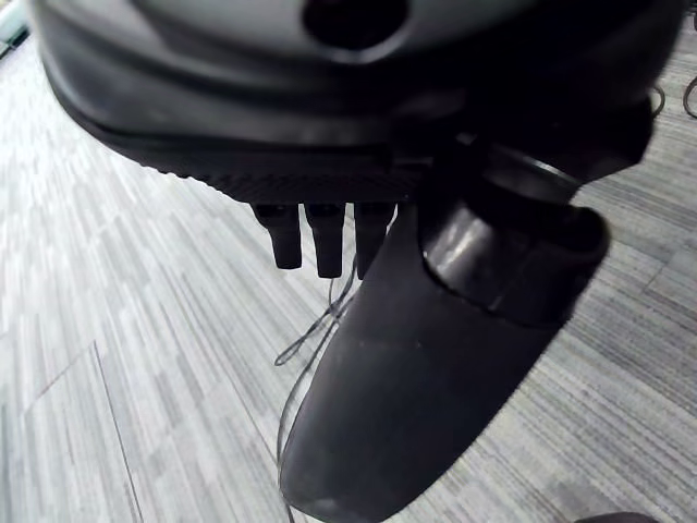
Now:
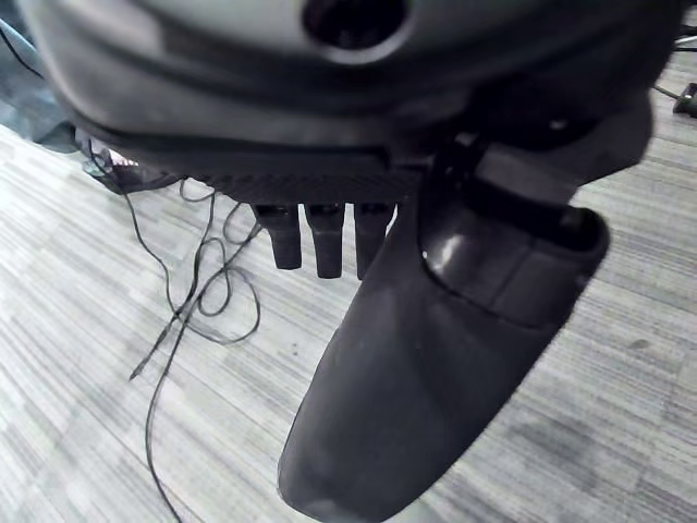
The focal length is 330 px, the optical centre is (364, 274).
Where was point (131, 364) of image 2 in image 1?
[276, 348]
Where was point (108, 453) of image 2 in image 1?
[240, 431]
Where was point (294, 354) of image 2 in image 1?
hidden
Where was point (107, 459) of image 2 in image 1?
[239, 436]
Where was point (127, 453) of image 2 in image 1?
[259, 439]
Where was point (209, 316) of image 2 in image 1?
hidden
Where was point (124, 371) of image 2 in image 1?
[270, 353]
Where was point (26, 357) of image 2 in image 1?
[187, 313]
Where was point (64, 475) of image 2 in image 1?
[198, 437]
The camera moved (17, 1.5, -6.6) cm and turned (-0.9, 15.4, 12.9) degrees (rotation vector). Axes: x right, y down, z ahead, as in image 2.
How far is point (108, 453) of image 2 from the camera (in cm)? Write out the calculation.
In image 1: (240, 431)
Lens distortion: small
With the camera's turn undone = (240, 431) rotated by (0.9, -15.4, -12.9) degrees = (173, 483)
Parallax in x = 173 − 108 = 65 px
Pixels from centre = 173 − 364 = -191 px
Depth = (focal length × move right − pixels from centre × move ahead) ÷ parallax = (330 × 17 − (-191) × (-6.6)) ÷ 65 = (5610 − 1260.6) ÷ 65 = 4349.4 ÷ 65 = 66.9 cm
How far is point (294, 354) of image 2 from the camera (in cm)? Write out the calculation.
In image 1: hidden, so can't triangulate
Estimated depth ≈ 63.3 cm
